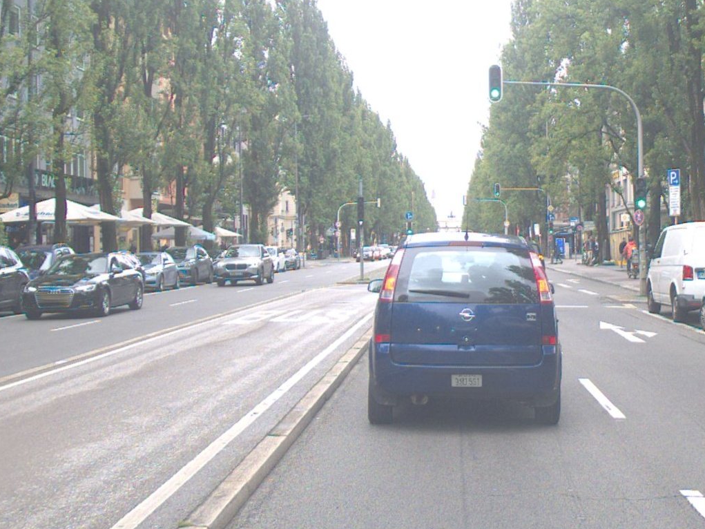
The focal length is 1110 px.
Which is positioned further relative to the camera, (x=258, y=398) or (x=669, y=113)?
(x=669, y=113)

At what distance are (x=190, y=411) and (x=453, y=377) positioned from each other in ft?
7.81

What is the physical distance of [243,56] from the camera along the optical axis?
7805cm

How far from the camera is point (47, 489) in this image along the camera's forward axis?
6708 millimetres

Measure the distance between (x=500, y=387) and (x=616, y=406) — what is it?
2.06m

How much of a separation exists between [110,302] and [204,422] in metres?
18.3

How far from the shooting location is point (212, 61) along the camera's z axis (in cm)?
6833

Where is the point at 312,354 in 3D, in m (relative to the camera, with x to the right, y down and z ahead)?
(-0.50, 1.10, 14.44)

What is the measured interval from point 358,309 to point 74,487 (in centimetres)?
1778

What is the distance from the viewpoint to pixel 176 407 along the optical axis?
995 centimetres

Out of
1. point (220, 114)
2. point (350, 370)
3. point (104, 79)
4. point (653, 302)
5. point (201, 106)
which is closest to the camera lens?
point (350, 370)

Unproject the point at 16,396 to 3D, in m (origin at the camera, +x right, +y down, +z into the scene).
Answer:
(-3.19, 1.20, 11.11)

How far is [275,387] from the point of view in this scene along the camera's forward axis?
11132 mm

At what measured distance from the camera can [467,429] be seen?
922 cm

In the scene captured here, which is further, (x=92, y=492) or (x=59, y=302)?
(x=59, y=302)

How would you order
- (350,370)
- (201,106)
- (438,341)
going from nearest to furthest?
(438,341) < (350,370) < (201,106)

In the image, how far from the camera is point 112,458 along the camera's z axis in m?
7.72

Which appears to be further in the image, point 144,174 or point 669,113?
point 144,174

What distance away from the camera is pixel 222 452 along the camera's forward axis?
7879mm

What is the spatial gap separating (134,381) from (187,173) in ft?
190

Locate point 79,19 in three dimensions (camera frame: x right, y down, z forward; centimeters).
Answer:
(-1021, -878, 4315)

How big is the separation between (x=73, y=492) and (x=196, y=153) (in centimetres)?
5743

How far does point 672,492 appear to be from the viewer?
22.4 feet
